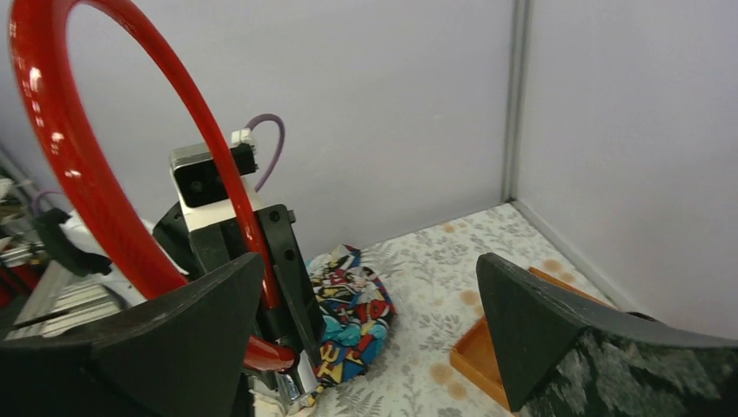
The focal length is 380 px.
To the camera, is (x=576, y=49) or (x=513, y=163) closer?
(x=576, y=49)

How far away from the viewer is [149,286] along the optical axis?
114mm

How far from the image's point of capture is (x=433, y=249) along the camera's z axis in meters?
0.916

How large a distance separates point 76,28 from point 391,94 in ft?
1.823

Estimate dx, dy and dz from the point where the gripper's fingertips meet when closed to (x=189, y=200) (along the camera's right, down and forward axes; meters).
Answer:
(-0.131, -0.027, 0.121)

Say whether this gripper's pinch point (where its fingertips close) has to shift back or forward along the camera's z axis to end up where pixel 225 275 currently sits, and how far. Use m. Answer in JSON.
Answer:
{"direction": "back", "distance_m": 0.036}

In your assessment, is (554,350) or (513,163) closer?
(554,350)

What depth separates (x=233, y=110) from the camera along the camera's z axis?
0.732m

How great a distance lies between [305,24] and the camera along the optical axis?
681mm

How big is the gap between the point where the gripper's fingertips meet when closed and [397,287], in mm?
710

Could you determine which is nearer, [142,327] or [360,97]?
[142,327]

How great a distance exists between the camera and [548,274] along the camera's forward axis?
80.5 cm

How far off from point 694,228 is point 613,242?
6.80 inches

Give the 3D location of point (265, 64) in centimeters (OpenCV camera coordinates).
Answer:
(-19.9, -27.7, 70.0)

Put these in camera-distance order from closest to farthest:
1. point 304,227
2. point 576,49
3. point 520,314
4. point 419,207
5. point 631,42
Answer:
1. point 520,314
2. point 631,42
3. point 576,49
4. point 304,227
5. point 419,207

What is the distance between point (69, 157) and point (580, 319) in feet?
0.432

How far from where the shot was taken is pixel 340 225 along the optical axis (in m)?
0.963

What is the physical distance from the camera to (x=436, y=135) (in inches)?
35.07

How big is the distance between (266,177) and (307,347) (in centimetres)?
64.2

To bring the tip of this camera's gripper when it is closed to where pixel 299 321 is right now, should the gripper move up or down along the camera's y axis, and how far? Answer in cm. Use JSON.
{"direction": "down", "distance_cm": 4.8}

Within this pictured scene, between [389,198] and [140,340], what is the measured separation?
0.893 metres

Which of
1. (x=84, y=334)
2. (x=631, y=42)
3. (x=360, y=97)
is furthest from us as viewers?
(x=360, y=97)

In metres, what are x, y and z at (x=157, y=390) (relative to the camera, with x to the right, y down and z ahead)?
(-0.044, 0.037, 0.076)

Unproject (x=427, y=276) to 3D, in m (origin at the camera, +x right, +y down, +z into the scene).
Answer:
(0.125, 0.145, 0.852)

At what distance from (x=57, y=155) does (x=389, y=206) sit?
0.883 meters

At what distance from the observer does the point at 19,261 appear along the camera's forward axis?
1.169 m

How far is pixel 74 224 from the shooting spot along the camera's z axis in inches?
17.31
